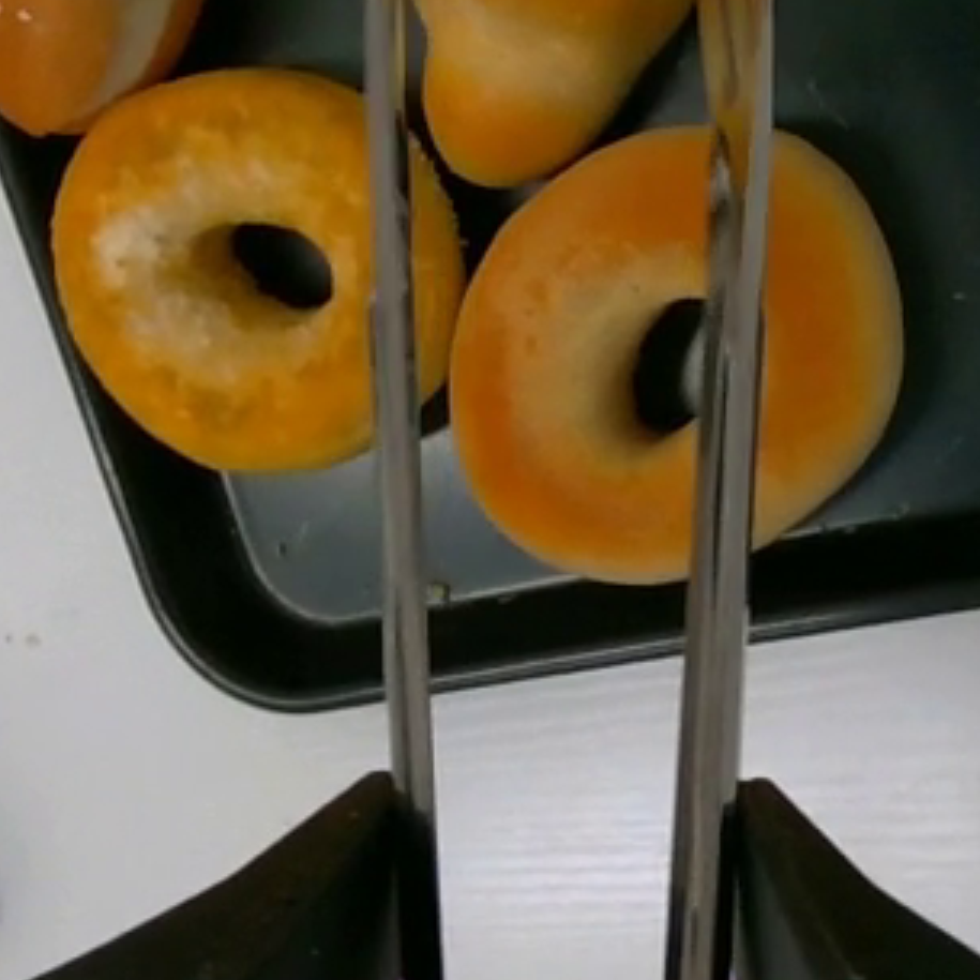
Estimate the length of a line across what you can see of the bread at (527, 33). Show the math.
Real size ≈ 4.8 cm
Edge pixels: (425, 33), (673, 33)
Apparent size = 673 − 425 = 248 px
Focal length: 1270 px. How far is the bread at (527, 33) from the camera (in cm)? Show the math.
Distance = focal length × real size ÷ apparent size = 1270 × 4.8 ÷ 248 = 24.6 cm
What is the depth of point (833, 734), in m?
0.290
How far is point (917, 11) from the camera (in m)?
0.238
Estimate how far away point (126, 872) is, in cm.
37.9
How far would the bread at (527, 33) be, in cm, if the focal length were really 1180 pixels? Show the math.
Distance = focal length × real size ÷ apparent size = 1180 × 4.8 ÷ 248 = 22.8 cm
